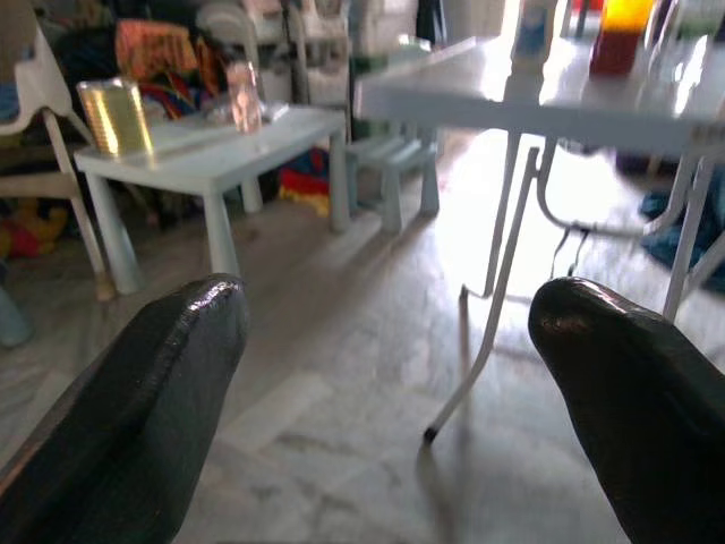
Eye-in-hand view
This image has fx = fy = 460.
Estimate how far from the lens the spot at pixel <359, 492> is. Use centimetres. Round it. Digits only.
90
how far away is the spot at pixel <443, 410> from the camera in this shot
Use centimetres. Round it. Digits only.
101
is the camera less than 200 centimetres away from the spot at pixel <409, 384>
yes
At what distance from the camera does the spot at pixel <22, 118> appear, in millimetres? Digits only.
1316
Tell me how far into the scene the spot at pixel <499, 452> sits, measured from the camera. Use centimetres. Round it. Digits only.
97
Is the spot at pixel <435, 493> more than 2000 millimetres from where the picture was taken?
no
